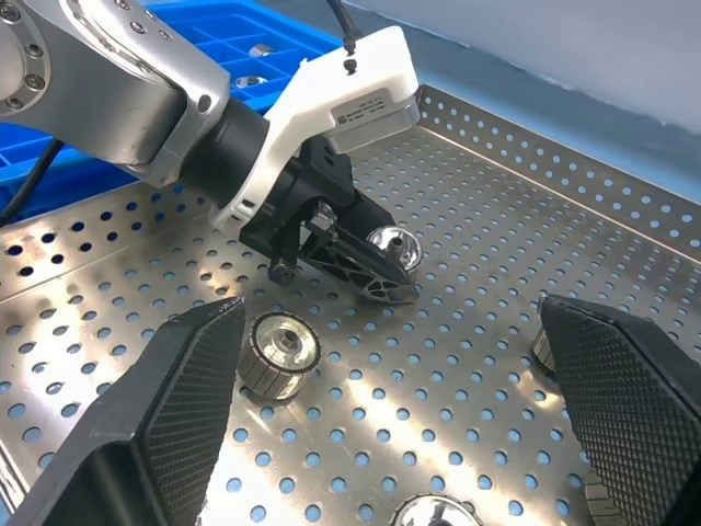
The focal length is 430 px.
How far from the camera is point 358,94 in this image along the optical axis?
18.2 cm

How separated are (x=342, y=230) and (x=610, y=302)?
0.741 feet

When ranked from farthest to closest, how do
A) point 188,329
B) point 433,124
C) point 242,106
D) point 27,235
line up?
point 433,124
point 27,235
point 242,106
point 188,329

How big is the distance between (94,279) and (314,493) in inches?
7.35

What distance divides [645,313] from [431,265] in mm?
165

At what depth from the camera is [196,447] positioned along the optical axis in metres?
0.073

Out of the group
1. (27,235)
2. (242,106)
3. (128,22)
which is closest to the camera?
(128,22)

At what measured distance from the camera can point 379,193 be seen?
38.8 centimetres

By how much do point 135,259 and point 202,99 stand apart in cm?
14.3

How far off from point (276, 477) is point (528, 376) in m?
0.162

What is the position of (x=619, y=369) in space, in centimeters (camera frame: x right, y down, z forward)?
(4.7, 1.8, 7.3)

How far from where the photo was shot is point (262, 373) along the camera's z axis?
21.6 cm

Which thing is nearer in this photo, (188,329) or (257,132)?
(188,329)

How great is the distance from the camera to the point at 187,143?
194 mm

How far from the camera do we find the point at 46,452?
20.2cm

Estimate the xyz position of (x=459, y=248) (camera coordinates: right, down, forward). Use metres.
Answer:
(0.094, -0.012, 0.348)

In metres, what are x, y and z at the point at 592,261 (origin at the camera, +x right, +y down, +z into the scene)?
(0.207, -0.001, 0.355)

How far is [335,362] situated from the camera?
25.8cm

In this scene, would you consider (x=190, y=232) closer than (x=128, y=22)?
No

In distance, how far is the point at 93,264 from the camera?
278 millimetres

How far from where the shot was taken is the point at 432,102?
462 millimetres

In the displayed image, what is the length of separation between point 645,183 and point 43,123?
16.85 inches
